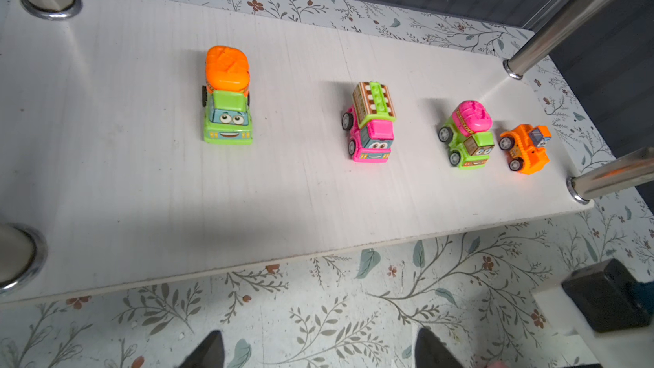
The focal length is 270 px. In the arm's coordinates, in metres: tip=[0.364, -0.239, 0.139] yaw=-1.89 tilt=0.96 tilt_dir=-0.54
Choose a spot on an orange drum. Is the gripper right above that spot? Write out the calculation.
Orange drum: at (227, 69)
Going straight down, the gripper lands at: (267, 341)
Error right in the image ≈ -0.048 m
Error up in the image ≈ 0.134 m
Image right, in the arm's axes = (cos(yaw), sin(yaw)) = (cos(-1.89), sin(-1.89)) = (-0.314, -0.949)
Image up, in the arm's axes = (-sin(yaw), cos(yaw)) = (0.949, -0.314)
Move = error right × image right + error up × image up = -0.048 × (-0.314, -0.949) + 0.134 × (0.949, -0.314) = (0.142, 0.003) m
Goal = tip + move = (0.364, -0.239) + (0.142, 0.003) = (0.506, -0.236) m
Distance to move = √(0.142² + 0.003²) = 0.142 m
Lined up (within 0.02 m)? 0.142 ≥ 0.02, so no
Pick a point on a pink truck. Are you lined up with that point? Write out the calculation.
Pink truck: at (370, 125)
Going straight down, the gripper lands at: (267, 341)
Error right in the image ≈ 0.049 m
Error up in the image ≈ 0.126 m
Image right, in the arm's axes = (cos(yaw), sin(yaw)) = (cos(-1.89), sin(-1.89)) = (-0.314, -0.949)
Image up, in the arm's axes = (-sin(yaw), cos(yaw)) = (0.949, -0.314)
Move = error right × image right + error up × image up = 0.049 × (-0.314, -0.949) + 0.126 × (0.949, -0.314) = (0.104, -0.086) m
Goal = tip + move = (0.364, -0.239) + (0.104, -0.086) = (0.468, -0.325) m
Distance to move = √(0.104² + (-0.086)²) = 0.135 m
Lined up (within 0.02 m)? 0.135 ≥ 0.02, so no
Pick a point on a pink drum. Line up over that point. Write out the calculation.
Pink drum: at (467, 130)
Going straight down, the gripper lands at: (267, 341)
Error right in the image ≈ 0.142 m
Error up in the image ≈ 0.146 m
Image right, in the arm's axes = (cos(yaw), sin(yaw)) = (cos(-1.89), sin(-1.89)) = (-0.314, -0.949)
Image up, in the arm's axes = (-sin(yaw), cos(yaw)) = (0.949, -0.314)
Move = error right × image right + error up × image up = 0.142 × (-0.314, -0.949) + 0.146 × (0.949, -0.314) = (0.094, -0.181) m
Goal = tip + move = (0.364, -0.239) + (0.094, -0.181) = (0.458, -0.420) m
Distance to move = √(0.094² + (-0.181)²) = 0.204 m
Already lined up (within 0.02 m)? 0.204 ≥ 0.02, so no
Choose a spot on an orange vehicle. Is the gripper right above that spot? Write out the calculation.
Orange vehicle: at (524, 149)
Going straight down, the gripper lands at: (267, 341)
Error right in the image ≈ 0.221 m
Error up in the image ≈ 0.150 m
Image right, in the arm's axes = (cos(yaw), sin(yaw)) = (cos(-1.89), sin(-1.89)) = (-0.314, -0.949)
Image up, in the arm's axes = (-sin(yaw), cos(yaw)) = (0.949, -0.314)
Move = error right × image right + error up × image up = 0.221 × (-0.314, -0.949) + 0.150 × (0.949, -0.314) = (0.073, -0.257) m
Goal = tip + move = (0.364, -0.239) + (0.073, -0.257) = (0.437, -0.496) m
Distance to move = √(0.073² + (-0.257)²) = 0.267 m
Lined up (within 0.02 m)? 0.267 ≥ 0.02, so no
